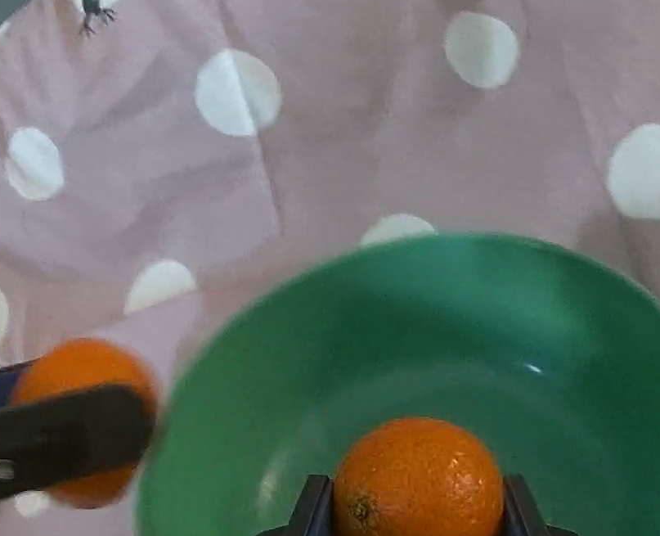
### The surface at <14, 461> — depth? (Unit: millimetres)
75

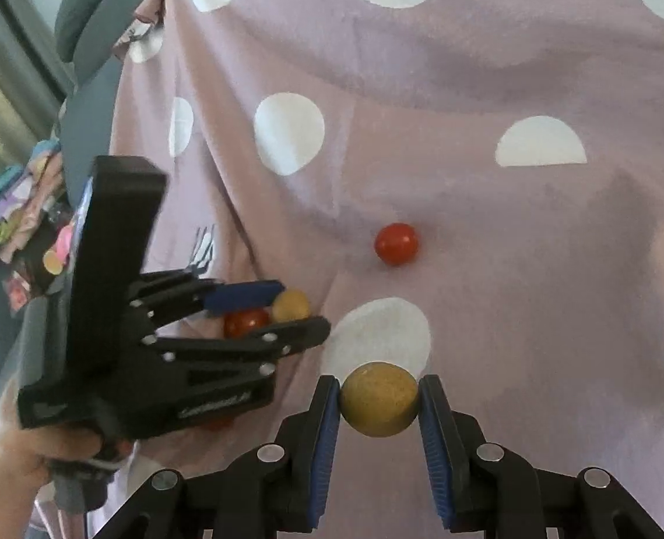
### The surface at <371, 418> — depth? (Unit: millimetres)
105

